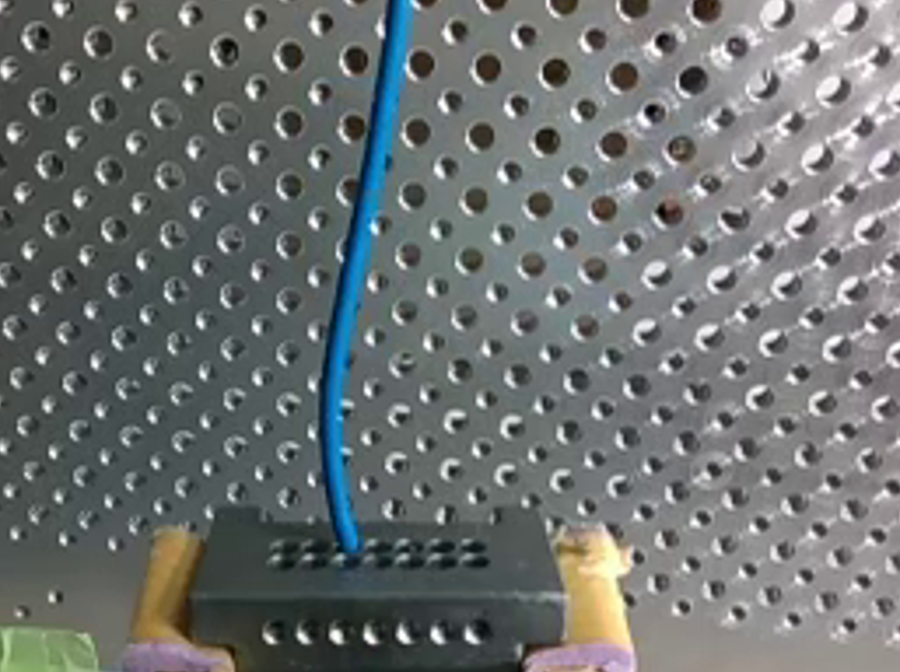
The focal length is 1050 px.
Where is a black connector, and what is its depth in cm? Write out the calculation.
Location: (376, 596)
Endpoints: (190, 596), (562, 596)
Span in the image = 562 − 190 = 372 px
Real span ≈ 4.2 cm
Distance from the camera = focal length × real span / span in the image = 1050 × 4.2 / 372 = 11.9 cm
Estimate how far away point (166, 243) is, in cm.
35.6
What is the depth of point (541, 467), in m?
0.375
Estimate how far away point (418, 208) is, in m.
0.338
